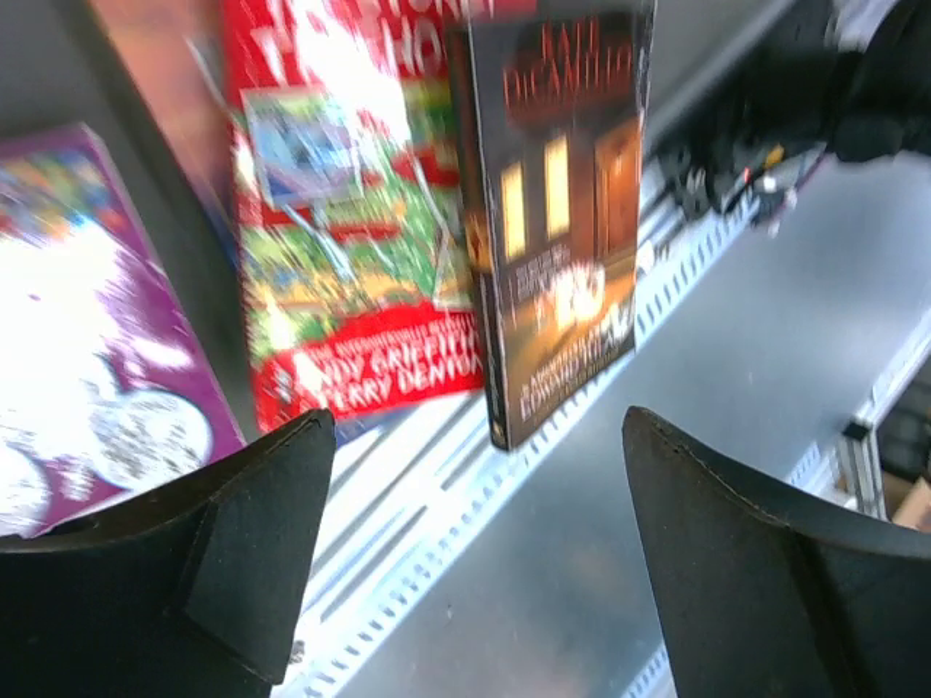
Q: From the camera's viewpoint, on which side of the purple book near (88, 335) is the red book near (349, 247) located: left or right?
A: right
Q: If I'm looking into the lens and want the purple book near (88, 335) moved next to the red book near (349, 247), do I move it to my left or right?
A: left
